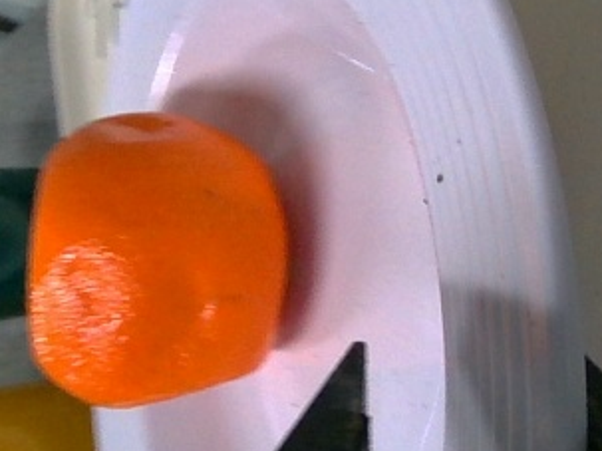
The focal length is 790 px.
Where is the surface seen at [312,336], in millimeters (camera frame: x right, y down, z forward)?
(3, 27, 194)

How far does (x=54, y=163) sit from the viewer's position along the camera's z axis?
18.5cm

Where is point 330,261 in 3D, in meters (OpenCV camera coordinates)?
(0.007, 0.008, 0.187)

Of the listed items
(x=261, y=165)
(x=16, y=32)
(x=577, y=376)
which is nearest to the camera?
(x=577, y=376)

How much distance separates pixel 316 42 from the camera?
0.178 meters

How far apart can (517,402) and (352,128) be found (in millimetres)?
98

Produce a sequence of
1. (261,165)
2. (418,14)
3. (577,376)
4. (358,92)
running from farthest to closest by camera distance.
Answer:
(261,165) > (358,92) > (418,14) > (577,376)

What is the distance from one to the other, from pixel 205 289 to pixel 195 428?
2.88 inches

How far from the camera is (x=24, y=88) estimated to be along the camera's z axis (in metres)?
0.399

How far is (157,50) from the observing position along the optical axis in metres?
0.226

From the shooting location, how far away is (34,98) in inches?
15.39

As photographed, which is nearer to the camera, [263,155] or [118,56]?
[263,155]

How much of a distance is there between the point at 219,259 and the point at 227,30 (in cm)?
6.4

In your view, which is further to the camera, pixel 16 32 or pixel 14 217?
pixel 16 32

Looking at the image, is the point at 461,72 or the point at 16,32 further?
the point at 16,32

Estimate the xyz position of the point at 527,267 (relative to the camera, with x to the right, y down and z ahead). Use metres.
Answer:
(0.025, 0.005, 0.085)

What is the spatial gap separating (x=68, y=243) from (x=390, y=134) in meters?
0.072

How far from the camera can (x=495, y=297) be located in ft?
0.298

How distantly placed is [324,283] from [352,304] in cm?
1.1

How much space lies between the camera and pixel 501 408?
91mm

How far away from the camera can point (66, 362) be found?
178mm

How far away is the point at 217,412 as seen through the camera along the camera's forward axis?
8.96 inches

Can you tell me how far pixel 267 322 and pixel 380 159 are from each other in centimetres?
4.8
